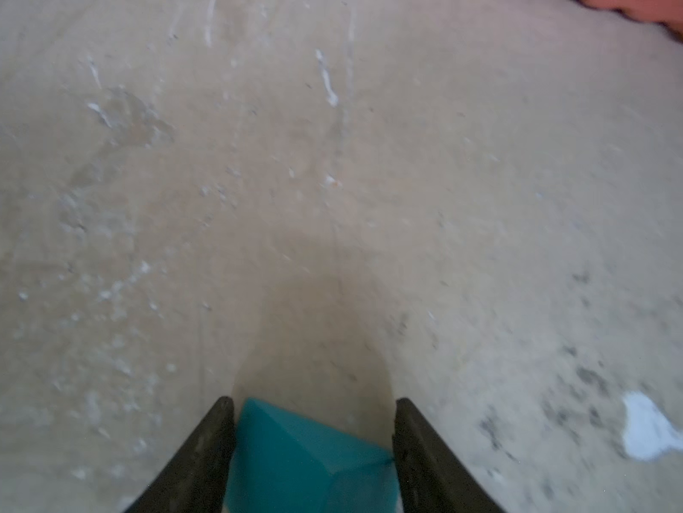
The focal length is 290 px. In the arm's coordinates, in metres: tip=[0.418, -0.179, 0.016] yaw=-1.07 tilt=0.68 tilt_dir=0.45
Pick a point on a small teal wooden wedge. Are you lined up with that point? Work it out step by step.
Small teal wooden wedge: pixel (296, 458)
Where the gripper would land if lowered straight down: (312, 419)
Offset right in the picture ~ -0.005 m
Offset up in the picture ~ -0.005 m
Picture right, in the arm's axes = (cos(yaw), sin(yaw)) = (cos(-1.07), sin(-1.07)) = (0.480, -0.877)
Picture up, in the arm's axes = (-sin(yaw), cos(yaw)) = (0.877, 0.480)
Move = offset right * picture right + offset up * picture up = -0.005 * (0.480, -0.877) + (-0.005) * (0.877, 0.480) = (-0.007, 0.002) m
Target = tip + move = (0.418, -0.179) + (-0.007, 0.002) = (0.411, -0.177) m
Distance to move = sqrt((-0.007)**2 + 0.002**2) = 0.007 m
Lined up (within 0.02 m)? 0.007 < 0.02, so yes
